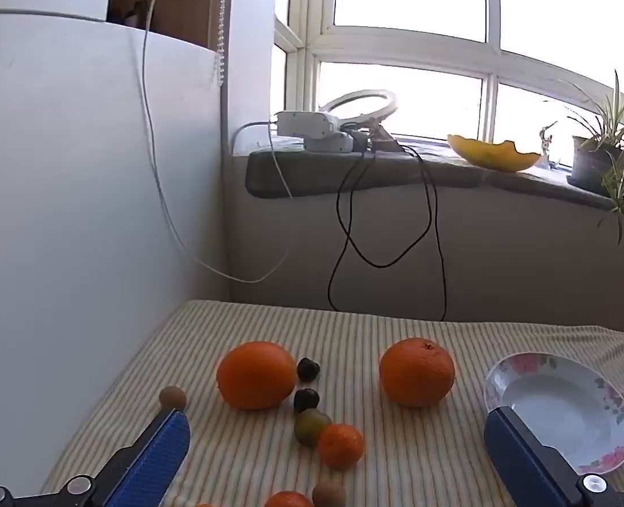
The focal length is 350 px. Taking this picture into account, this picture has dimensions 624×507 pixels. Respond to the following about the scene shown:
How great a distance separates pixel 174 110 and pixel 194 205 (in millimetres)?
156

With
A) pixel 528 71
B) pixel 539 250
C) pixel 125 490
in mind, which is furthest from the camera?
pixel 528 71

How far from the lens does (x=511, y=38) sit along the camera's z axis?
1.05m

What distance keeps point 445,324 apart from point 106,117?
0.48 metres

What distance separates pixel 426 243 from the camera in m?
0.61

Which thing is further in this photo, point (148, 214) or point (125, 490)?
point (148, 214)

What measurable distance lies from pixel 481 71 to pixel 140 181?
126.3 centimetres

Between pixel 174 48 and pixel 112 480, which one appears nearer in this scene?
pixel 112 480

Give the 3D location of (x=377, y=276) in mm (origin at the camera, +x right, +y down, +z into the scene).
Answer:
(122, 42, 641)

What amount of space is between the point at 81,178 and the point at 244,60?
47.5 cm

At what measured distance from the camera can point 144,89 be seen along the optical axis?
364 mm

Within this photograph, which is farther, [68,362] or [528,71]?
[528,71]

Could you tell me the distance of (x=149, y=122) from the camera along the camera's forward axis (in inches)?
15.27

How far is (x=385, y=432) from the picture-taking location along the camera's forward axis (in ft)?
0.92

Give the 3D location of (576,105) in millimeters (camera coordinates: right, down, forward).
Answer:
(1065, -677, 1057)

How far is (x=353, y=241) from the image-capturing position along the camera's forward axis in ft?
2.05

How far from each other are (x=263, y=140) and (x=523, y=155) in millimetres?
492

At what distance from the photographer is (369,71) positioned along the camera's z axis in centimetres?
122.0

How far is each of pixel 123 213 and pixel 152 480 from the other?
1.159 feet

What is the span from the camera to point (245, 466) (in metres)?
0.24

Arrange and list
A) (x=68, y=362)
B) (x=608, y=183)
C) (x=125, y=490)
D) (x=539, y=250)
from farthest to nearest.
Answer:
(x=539, y=250) > (x=608, y=183) > (x=68, y=362) > (x=125, y=490)

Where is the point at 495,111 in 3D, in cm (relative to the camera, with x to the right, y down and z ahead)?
(69.5, -58.6, 116.4)

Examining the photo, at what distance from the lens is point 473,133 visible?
1.24 metres
